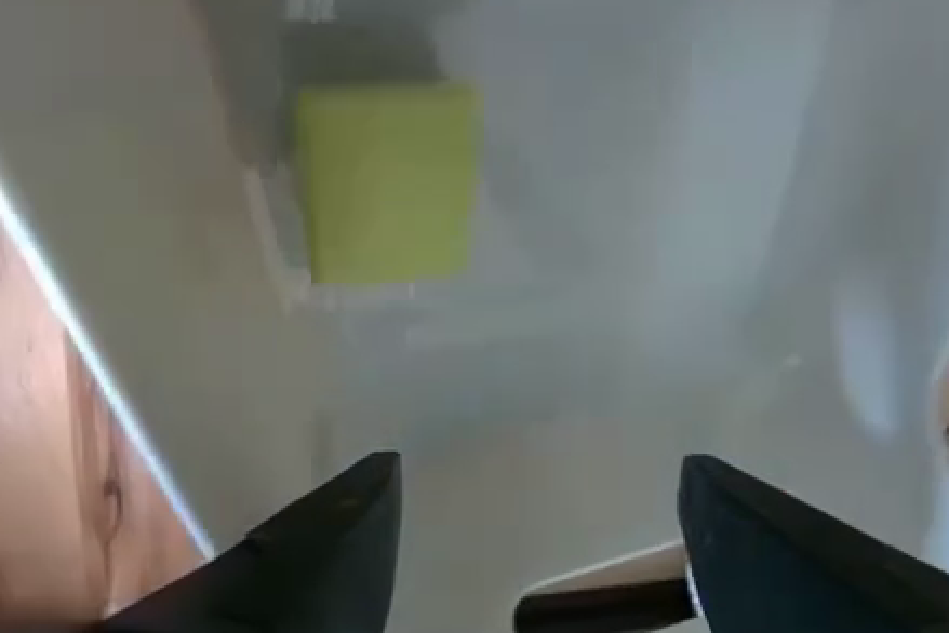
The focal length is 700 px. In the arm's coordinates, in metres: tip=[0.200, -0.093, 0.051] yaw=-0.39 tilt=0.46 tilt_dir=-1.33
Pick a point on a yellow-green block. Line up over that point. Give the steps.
Yellow-green block: at (385, 137)
Spot straight below the gripper: (453, 273)
Offset right in the picture ≈ -0.012 m
Offset up in the picture ≈ 0.035 m
Picture right, in the arm's axes = (cos(yaw), sin(yaw)) = (cos(-0.39), sin(-0.39)) = (0.925, -0.380)
Picture up, in the arm's axes = (-sin(yaw), cos(yaw)) = (0.380, 0.925)
Move = offset right * picture right + offset up * picture up = -0.012 * (0.925, -0.380) + 0.035 * (0.380, 0.925) = (0.002, 0.037) m
New position = tip + move = (0.200, -0.093) + (0.002, 0.037) = (0.202, -0.056) m
Length of the move = sqrt(0.002^2 + 0.037^2) = 0.037 m
Lined up before the move (within 0.02 m)? 0.037 >= 0.02, so no
